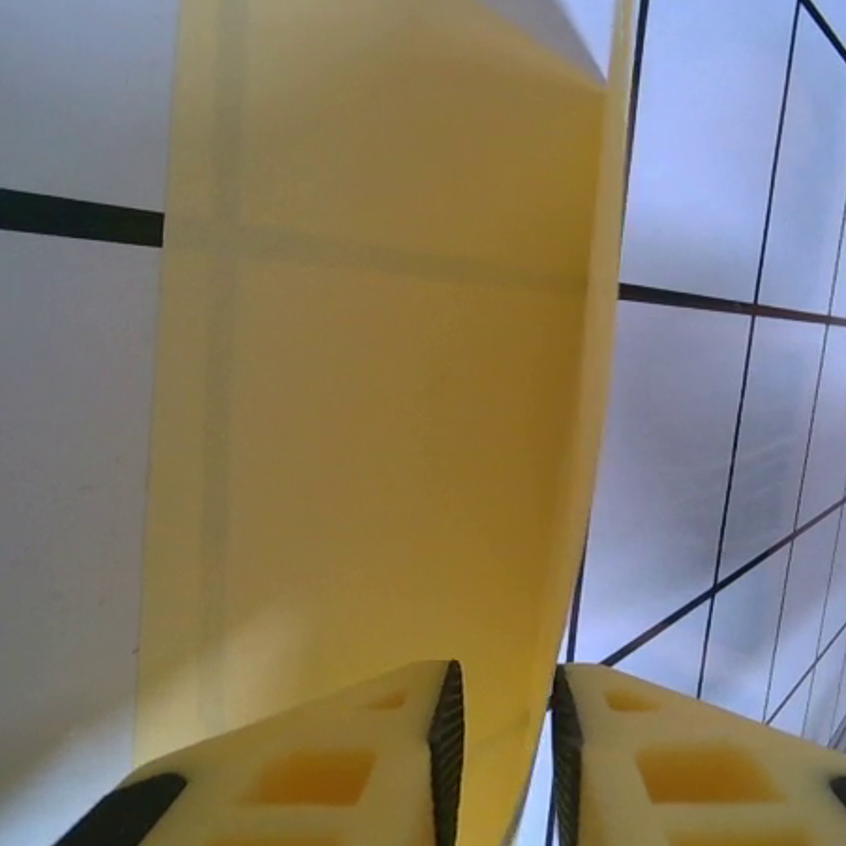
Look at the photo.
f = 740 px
Report fingertip-to-yellow paper located at x=391, y=250 range. Measure in millimeters.
67
